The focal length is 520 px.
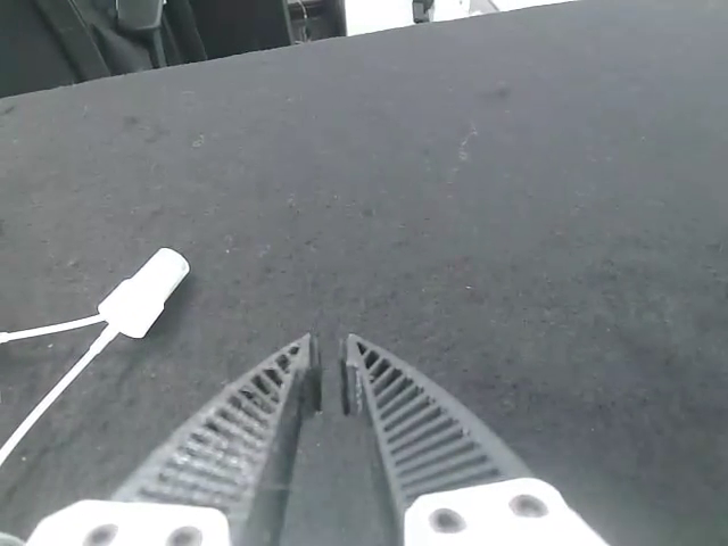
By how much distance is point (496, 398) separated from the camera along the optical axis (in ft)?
0.653

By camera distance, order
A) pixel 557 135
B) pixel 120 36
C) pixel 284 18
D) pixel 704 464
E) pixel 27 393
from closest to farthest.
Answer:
pixel 704 464 → pixel 27 393 → pixel 557 135 → pixel 120 36 → pixel 284 18

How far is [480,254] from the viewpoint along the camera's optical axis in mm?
242

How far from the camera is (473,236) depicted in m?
0.249

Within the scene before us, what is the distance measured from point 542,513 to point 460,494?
0.041 feet

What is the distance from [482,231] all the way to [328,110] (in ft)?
0.438

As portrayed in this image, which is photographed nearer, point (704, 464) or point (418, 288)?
point (704, 464)

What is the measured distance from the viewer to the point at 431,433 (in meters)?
0.099

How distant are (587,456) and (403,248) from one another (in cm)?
11.7

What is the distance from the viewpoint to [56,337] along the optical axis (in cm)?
23.9

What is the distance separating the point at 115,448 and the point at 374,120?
220mm

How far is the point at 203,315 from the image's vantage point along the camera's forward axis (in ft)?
0.778

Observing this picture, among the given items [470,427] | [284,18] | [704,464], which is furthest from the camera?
[284,18]

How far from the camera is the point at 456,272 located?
0.237 m

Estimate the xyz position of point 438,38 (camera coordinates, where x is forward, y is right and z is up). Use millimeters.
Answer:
(357, 56, 158)

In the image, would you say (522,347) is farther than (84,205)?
No

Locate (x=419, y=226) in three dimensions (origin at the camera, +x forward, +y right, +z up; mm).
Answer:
(257, 31, 20)

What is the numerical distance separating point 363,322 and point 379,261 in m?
0.035

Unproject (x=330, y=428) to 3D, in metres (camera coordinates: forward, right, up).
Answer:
(0.199, -0.010, -0.062)

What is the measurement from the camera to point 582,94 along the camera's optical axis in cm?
30.5

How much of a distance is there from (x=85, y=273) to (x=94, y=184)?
69 mm

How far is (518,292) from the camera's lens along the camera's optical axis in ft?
0.746
